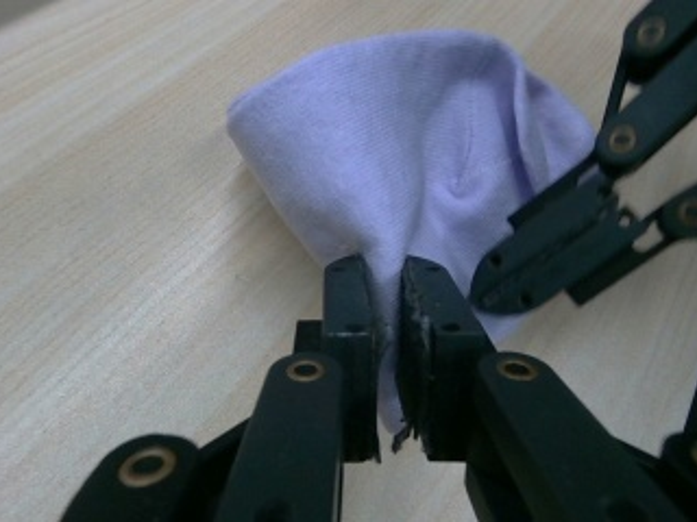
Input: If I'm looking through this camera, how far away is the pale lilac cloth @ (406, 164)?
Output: Approximately 4.1 in.
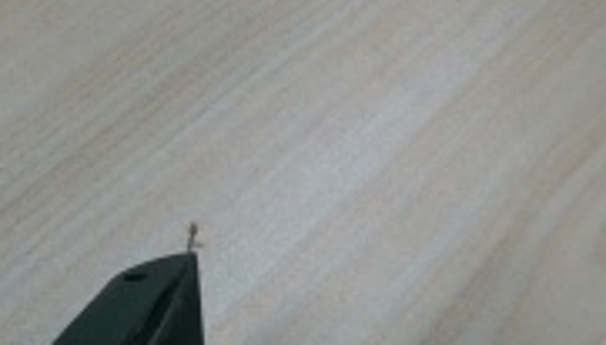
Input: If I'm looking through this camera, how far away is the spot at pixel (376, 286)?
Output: Approximately 5.0 in.
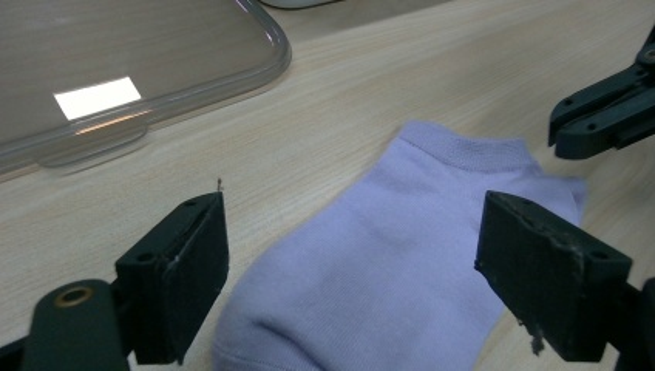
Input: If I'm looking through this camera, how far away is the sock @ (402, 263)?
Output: Approximately 5.7 in.
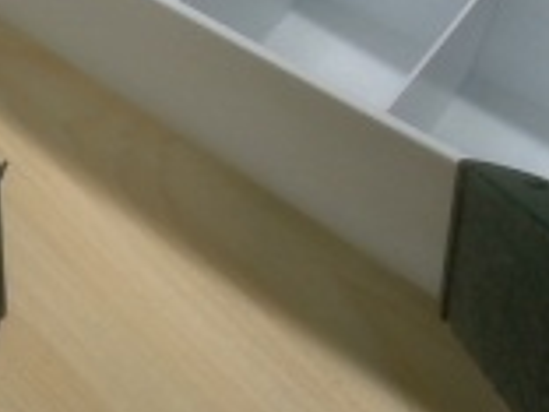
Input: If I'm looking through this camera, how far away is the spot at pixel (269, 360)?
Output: Approximately 8.3 in.
